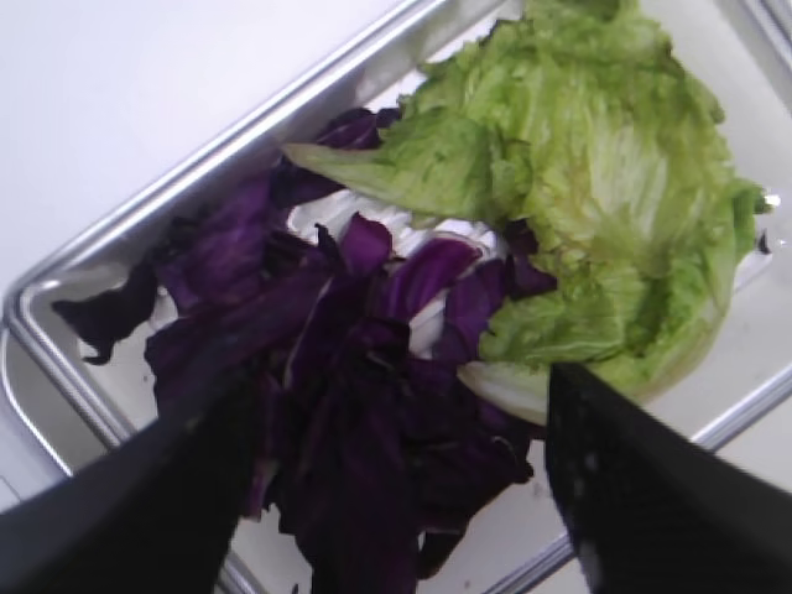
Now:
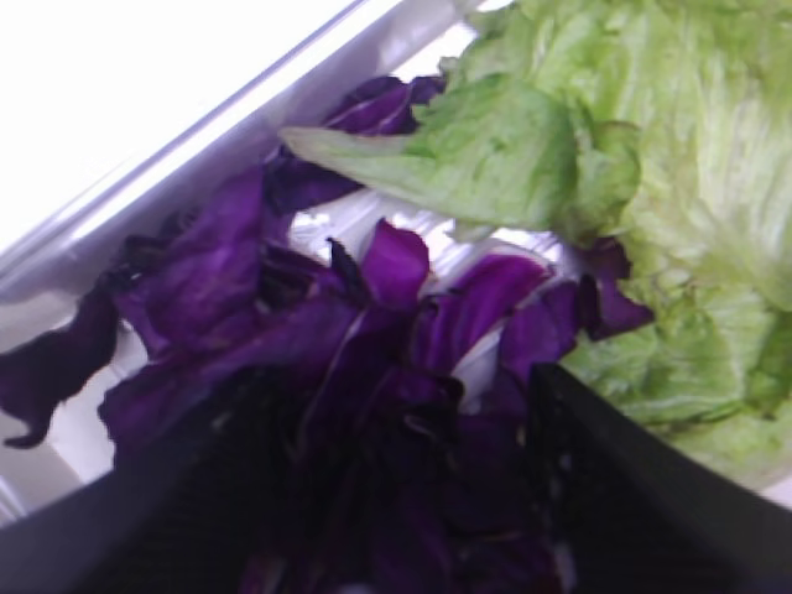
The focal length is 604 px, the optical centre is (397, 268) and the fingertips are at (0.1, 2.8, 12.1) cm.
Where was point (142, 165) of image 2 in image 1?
[186, 169]
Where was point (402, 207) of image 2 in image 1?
[372, 204]
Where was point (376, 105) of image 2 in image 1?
[352, 129]
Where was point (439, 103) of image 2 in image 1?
[397, 127]
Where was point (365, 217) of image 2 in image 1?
[344, 210]
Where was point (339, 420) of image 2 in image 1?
[319, 356]
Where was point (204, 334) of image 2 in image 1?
[223, 292]
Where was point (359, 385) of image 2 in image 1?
[334, 331]
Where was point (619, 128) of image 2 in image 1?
[517, 144]
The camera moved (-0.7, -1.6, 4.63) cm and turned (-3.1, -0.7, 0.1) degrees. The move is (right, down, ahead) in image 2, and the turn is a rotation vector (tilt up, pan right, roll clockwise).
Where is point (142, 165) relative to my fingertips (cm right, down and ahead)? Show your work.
Same point in image 1: (186, 169)
Lens distortion: small
Corrected for the turn = (186, 169) rotated by (3.1, 0.7, -0.1) degrees = (192, 136)
Parallax in x = 192 - 142 = 50 px
Pixels from centre = 192 - 397 = -205 px
Depth = (focal length × move right - pixels from centre × move ahead) / parallax = (604 × (-0.7) - (-205) × 4.63) / 50 = (-422.8 - (-949.15)) / 50 = 526.35 / 50 = 10.5 cm
Right of the camera = (x - centre x) × depth / focal length = (142 - 397) × 10.5 / 604 = -4.4 cm
Down from the camera = (y - centre y) × depth / focal length = (165 - 268) × 10.5 / 604 = -1.8 cm
From the fingertips = (right, down, depth) - fingertips = (-4.4, -1.8, 10.5) - (0.1, 2.8, 12.1) = (-4.5, -4.6, -1.6) cm
Between the fingers? no
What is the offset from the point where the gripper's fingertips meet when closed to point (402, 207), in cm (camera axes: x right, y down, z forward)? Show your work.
Same point in image 1: (372, 204)
Lens distortion: small
Corrected for the turn = (372, 204) rotated by (3.1, 0.7, -0.1) degrees = (379, 171)
Parallax in y = 171 - 207 = -36 px
Pixels from centre = 171 - 268 = -97 px
Depth = (focal length × move down - pixels from centre × move ahead) / parallax = (604 × (-1.6) - (-97) × 4.63) / (-36) = (-966.4 - (-449.11)) / (-36) = -517.29 / (-36) = 14.4 cm
Right of the camera = (x - centre x) × depth / focal length = (402 - 397) × 14.4 / 604 = 0.1 cm
Down from the camera = (y - centre y) × depth / focal length = (207 - 268) × 14.4 / 604 = -1.5 cm
From the fingertips = (right, down, depth) - fingertips = (0.1, -1.5, 14.4) - (0.1, 2.8, 12.1) = (0.0, -4.3, 2.3) cm
Between the fingers? no
